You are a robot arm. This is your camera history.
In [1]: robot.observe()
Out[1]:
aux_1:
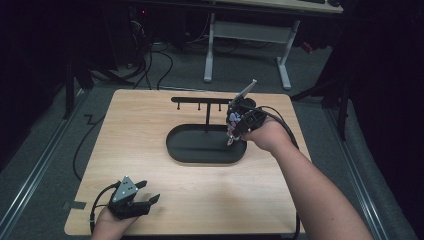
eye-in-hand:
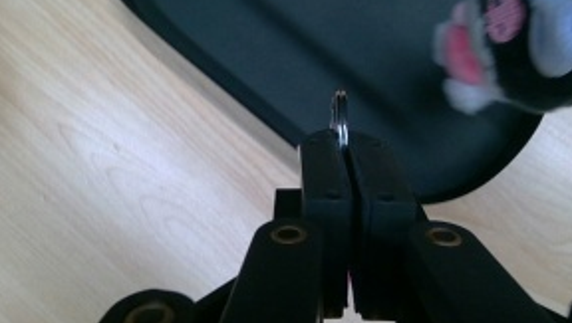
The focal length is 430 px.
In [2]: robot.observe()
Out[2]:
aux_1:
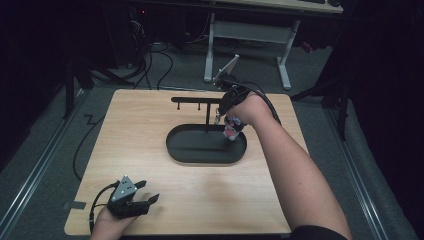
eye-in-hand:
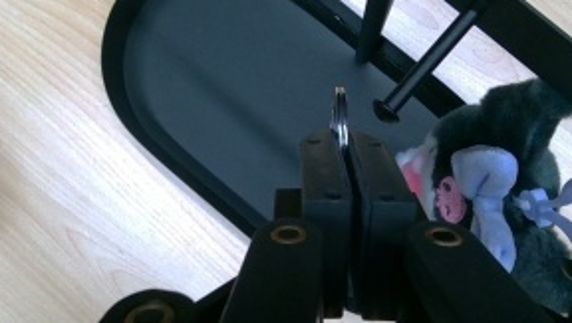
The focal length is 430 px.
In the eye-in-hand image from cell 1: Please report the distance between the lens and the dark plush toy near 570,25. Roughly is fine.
roughly 133 mm
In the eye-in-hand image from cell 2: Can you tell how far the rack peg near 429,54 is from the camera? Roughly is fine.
roughly 122 mm
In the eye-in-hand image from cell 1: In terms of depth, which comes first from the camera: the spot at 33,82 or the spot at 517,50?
the spot at 517,50
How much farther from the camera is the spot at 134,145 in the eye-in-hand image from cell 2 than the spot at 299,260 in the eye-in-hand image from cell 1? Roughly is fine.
253 mm
